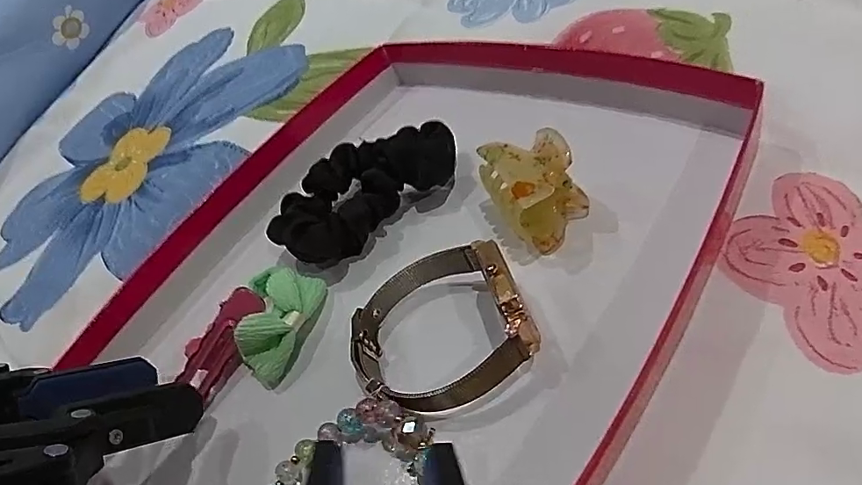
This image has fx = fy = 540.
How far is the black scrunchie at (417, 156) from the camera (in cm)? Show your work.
True span ≈ 8.5 cm
Edges: (286, 249), (443, 123)
Span in pixels = √((443 - 286)² + (249 - 123)²) = 201 px
Depth = focal length × true span / span in pixels = 540 × 8.5 / 201 = 22.8 cm
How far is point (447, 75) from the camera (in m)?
0.27
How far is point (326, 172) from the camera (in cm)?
23.3
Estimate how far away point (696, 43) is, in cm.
19.5
